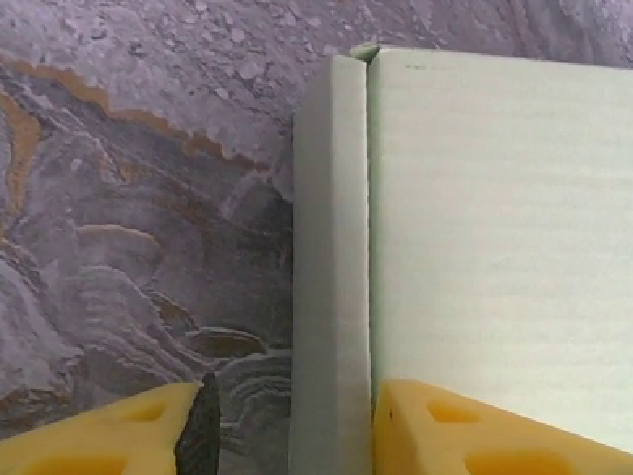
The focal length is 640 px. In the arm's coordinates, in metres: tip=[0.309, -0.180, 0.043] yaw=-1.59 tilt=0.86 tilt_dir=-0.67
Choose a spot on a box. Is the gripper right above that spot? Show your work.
Box: at (557, 242)
Where the gripper would land: (295, 417)
Error right in the picture ≈ 0.045 m
Error up in the picture ≈ 0.027 m
Picture right, in the arm's axes = (cos(yaw), sin(yaw)) = (cos(-1.59), sin(-1.59)) = (-0.019, -1.000)
Picture up, in the arm's axes = (-sin(yaw), cos(yaw)) = (1.000, -0.019)
Move = error right × picture right + error up × picture up = 0.045 × (-0.019, -1.000) + 0.027 × (1.000, -0.019) = (0.026, -0.046) m
Target = tip + move = (0.309, -0.180) + (0.026, -0.046) = (0.335, -0.226) m
Distance to move = √(0.026² + (-0.046)²) = 0.053 m
Lined up (within 0.02 m)? 0.053 ≥ 0.02, so no
